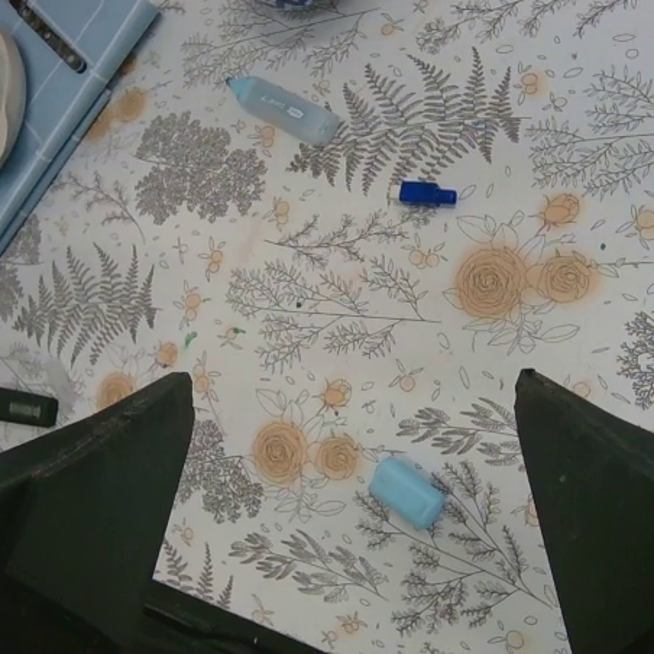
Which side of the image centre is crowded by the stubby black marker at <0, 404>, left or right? left
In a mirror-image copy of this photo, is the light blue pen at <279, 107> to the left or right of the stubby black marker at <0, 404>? left
